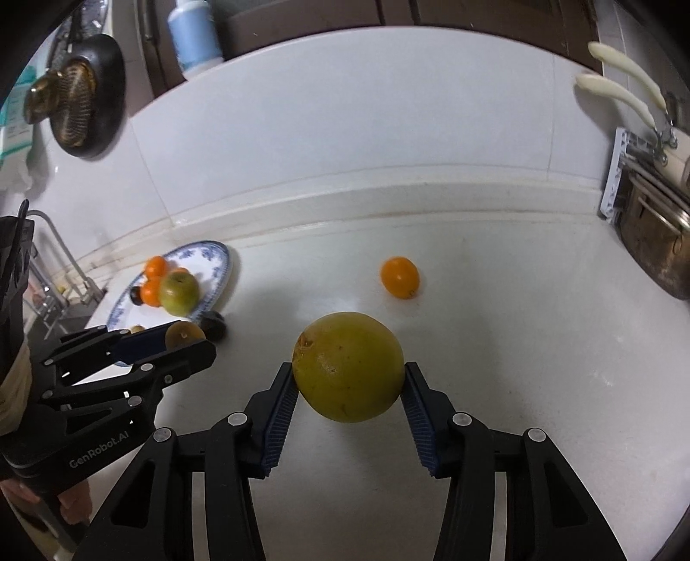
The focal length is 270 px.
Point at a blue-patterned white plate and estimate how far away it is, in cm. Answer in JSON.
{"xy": [207, 260], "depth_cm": 32.2}
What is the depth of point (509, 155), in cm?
27.2
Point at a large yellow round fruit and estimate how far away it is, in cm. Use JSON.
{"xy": [348, 367], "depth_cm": 9.3}
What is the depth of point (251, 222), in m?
0.347
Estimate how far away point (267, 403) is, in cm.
8.8
